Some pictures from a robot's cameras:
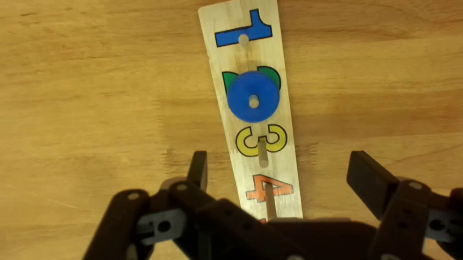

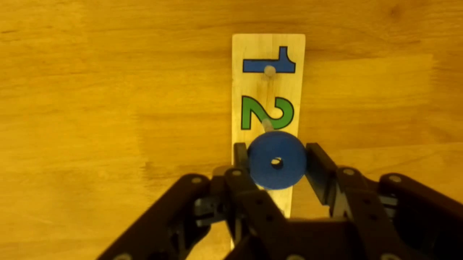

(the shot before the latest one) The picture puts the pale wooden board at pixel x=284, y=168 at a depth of 22.9 centimeters.
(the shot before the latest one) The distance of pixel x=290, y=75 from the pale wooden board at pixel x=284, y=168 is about 7.9 centimeters.
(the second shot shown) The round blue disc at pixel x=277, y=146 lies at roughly 15.9 centimeters from the camera.
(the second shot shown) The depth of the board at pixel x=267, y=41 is 20.0 centimeters.
